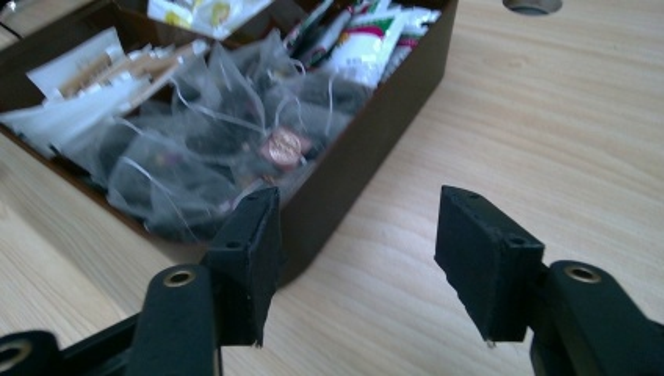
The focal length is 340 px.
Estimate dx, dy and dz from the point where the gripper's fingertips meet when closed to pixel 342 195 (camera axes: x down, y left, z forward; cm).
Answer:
(-0.3, 0.3, 6.6)

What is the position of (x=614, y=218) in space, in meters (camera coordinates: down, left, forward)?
(0.017, -0.152, 0.181)

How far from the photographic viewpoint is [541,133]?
219 millimetres

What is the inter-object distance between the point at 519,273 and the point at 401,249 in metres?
0.117

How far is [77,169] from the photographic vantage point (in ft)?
0.557

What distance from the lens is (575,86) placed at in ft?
0.789

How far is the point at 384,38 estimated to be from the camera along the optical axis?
21.3 centimetres

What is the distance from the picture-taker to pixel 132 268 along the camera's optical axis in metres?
0.195

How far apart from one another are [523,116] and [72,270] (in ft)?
0.985

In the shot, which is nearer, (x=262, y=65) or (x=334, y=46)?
(x=262, y=65)

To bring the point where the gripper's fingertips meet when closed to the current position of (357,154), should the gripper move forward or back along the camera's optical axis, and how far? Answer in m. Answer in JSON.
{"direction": "forward", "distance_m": 0.062}

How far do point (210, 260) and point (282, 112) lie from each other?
12.6cm

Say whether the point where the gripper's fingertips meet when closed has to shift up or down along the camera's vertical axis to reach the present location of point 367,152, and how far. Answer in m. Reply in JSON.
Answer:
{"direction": "up", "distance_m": 0.025}

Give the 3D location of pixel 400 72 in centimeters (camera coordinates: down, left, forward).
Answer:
(-6.0, -3.6, 17.7)

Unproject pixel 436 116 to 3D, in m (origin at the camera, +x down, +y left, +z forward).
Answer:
(-0.050, -0.073, 0.238)

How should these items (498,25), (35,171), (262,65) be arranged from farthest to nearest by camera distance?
1. (498,25)
2. (35,171)
3. (262,65)

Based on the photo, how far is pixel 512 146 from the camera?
21.6cm

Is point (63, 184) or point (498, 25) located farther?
point (498, 25)

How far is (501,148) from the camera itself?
21.6cm

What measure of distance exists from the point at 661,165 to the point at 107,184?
0.303 meters

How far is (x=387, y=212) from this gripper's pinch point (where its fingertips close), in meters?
0.090

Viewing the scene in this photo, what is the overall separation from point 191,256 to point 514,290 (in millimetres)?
110

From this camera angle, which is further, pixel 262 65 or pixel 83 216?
pixel 83 216

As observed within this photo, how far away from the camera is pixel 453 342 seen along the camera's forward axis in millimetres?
156

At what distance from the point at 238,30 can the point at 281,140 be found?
112mm

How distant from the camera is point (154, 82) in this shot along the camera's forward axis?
0.208 metres

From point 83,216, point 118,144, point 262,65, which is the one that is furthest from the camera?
point 83,216
